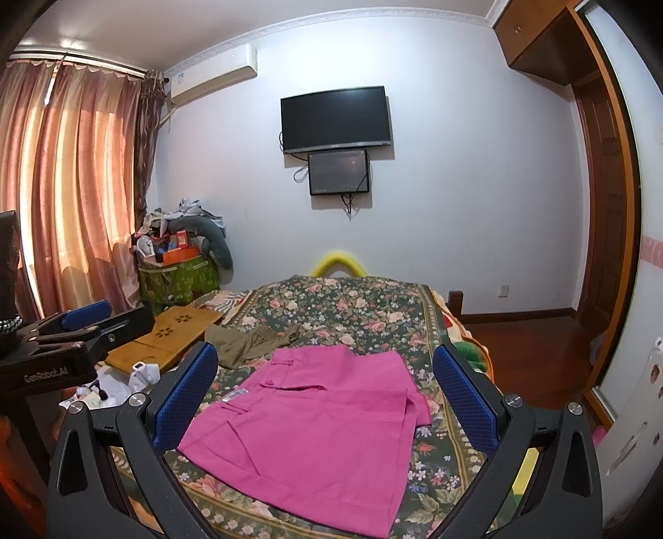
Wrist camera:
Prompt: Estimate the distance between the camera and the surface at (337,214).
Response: 6 feet

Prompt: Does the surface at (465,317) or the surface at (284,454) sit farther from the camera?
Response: the surface at (465,317)

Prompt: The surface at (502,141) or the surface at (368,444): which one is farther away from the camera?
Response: the surface at (502,141)

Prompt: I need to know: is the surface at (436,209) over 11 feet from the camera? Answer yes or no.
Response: no

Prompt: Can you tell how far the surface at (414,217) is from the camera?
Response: 5 feet

